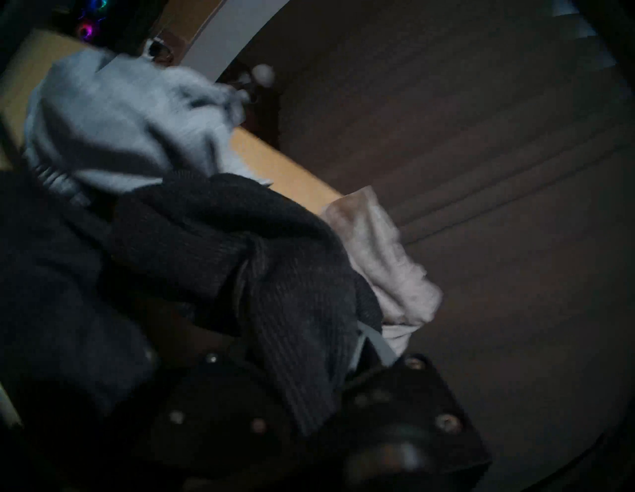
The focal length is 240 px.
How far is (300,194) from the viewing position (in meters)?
0.299

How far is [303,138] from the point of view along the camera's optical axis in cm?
164.8

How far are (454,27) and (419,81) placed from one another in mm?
459

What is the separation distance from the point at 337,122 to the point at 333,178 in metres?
0.420

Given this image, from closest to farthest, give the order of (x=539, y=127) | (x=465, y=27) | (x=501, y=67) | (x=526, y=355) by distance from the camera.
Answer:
(x=526, y=355), (x=539, y=127), (x=501, y=67), (x=465, y=27)

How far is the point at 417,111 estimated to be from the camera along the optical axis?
109.4 cm

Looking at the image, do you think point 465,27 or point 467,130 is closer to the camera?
point 467,130

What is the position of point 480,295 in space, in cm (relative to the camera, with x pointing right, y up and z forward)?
(57.5, -17.7, 77.3)

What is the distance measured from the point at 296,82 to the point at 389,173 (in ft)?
4.980

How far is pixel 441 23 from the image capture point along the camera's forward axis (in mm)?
1147

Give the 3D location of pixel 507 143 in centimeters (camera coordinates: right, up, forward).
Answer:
(73.7, 38.7, 80.2)

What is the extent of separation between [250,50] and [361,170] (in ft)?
5.237

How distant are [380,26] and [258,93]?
1048 millimetres

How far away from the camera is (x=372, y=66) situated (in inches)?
55.69

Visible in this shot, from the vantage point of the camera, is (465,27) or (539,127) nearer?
(539,127)

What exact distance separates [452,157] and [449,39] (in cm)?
79.7

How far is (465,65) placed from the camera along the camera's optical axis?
98.2 centimetres

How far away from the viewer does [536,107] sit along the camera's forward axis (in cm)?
74.0

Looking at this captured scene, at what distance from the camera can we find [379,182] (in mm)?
1134

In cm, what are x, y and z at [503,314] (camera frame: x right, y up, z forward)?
(62.2, -23.0, 71.2)

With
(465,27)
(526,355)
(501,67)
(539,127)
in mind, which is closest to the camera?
(526,355)

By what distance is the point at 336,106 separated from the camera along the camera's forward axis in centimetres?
151.7
